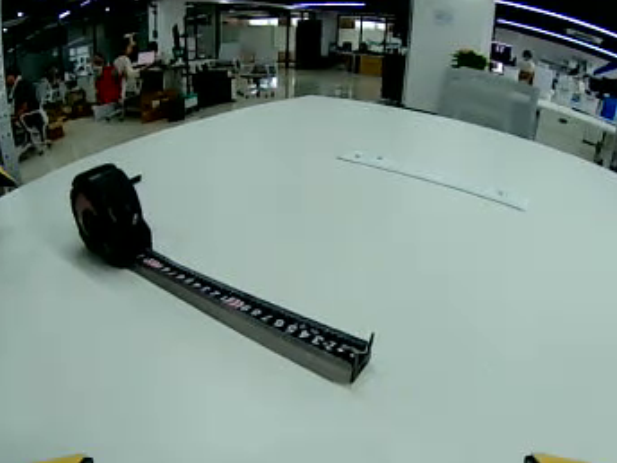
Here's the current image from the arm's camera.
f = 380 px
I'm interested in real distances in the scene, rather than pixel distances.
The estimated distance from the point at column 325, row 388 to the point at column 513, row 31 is 7.3 metres.
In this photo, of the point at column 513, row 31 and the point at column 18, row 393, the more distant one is the point at column 513, row 31.
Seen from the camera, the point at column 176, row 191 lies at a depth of 0.5 metres.
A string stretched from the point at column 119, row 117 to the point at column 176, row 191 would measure 4.8 metres.
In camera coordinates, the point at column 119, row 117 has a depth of 4.4 metres.
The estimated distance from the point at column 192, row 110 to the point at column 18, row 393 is 4.8 metres.
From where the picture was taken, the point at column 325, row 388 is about 0.2 metres away.
